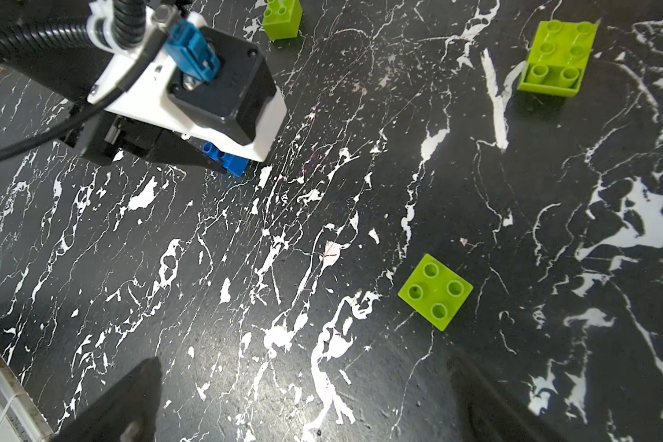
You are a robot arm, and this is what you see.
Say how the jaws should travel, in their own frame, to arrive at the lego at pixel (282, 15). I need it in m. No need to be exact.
Left 0.03 meters, up 0.11 meters, forward 0.27 meters.
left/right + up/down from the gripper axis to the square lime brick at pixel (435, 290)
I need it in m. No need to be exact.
Right 0.08 meters, down 0.04 meters.
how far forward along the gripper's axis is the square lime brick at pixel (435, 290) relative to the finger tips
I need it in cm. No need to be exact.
About 8 centimeters.
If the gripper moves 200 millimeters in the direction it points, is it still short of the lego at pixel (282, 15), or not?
Yes.
